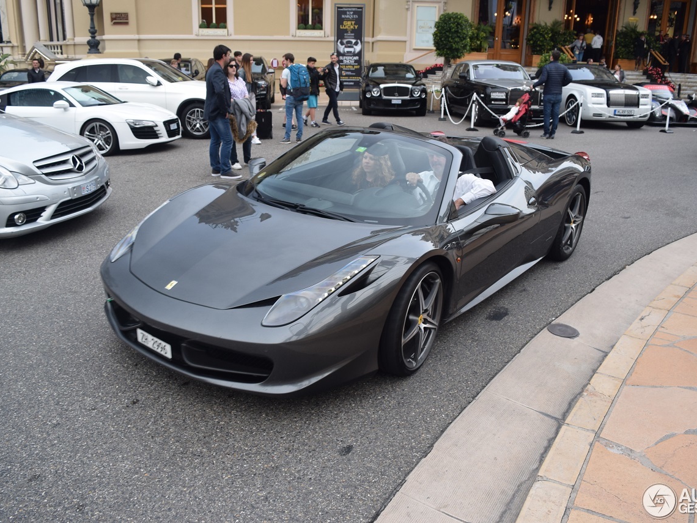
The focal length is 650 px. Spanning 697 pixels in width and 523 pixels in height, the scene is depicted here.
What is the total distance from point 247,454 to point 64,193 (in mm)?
4017

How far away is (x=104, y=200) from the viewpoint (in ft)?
22.2

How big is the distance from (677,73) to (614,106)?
1369 cm

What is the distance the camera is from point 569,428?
3.41 m

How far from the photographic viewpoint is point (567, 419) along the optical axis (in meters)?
3.50

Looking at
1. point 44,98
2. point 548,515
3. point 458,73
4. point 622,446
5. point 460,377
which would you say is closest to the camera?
point 548,515

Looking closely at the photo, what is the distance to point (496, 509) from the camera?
9.17ft

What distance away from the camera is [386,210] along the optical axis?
4128 mm

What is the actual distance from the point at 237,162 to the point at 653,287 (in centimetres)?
666

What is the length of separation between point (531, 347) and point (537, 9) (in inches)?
1055

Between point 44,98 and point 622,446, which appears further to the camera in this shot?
point 44,98

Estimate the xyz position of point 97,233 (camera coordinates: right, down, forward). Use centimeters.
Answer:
(-249, -27, 644)

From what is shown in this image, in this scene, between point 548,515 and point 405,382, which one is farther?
point 405,382

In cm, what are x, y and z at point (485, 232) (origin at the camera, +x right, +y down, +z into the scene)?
(91, -19, 433)

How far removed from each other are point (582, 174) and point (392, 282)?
10.9 ft

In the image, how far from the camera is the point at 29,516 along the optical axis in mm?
2569

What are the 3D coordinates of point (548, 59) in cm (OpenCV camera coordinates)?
(756, -762, 2469)

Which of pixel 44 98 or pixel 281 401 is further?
pixel 44 98

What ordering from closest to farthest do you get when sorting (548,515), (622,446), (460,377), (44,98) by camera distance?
(548,515) < (622,446) < (460,377) < (44,98)

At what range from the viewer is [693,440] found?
332cm

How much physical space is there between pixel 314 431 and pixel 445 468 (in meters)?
0.67

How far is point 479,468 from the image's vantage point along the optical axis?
3.05 m

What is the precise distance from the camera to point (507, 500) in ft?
9.39
